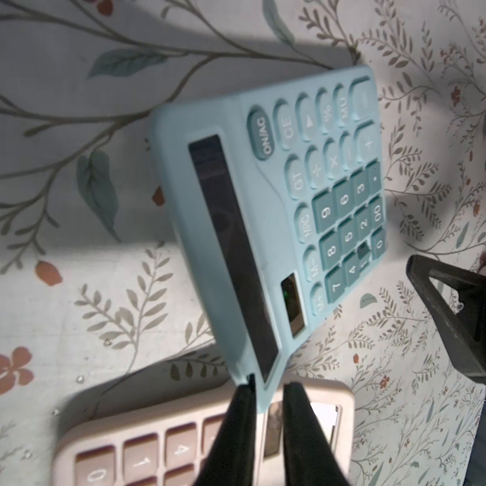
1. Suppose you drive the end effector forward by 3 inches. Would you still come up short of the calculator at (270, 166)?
no
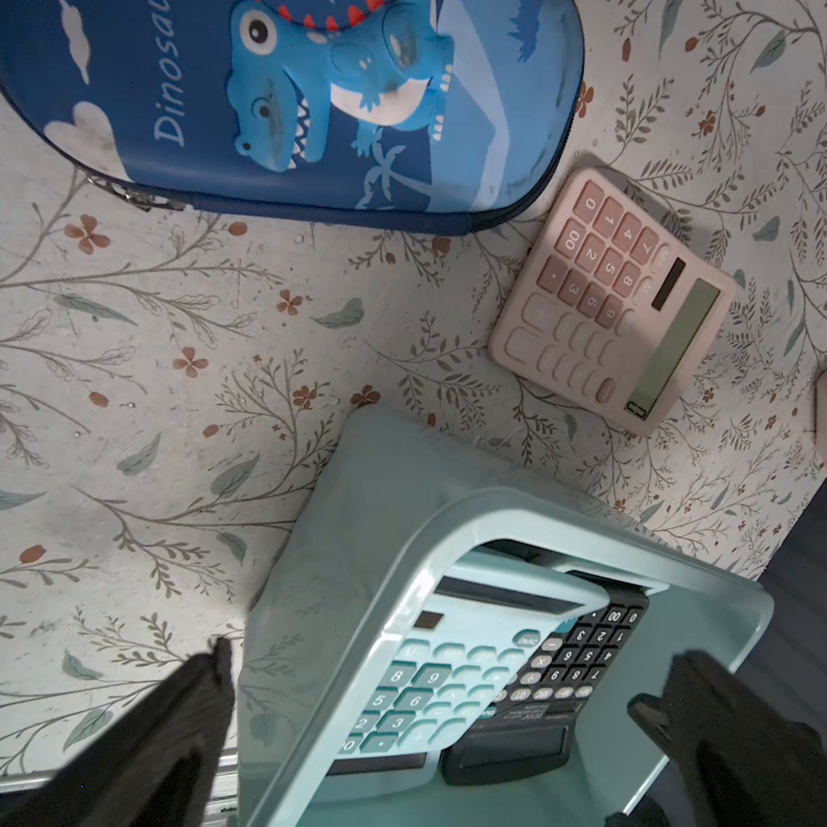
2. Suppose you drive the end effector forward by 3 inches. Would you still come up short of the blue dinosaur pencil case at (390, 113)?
yes
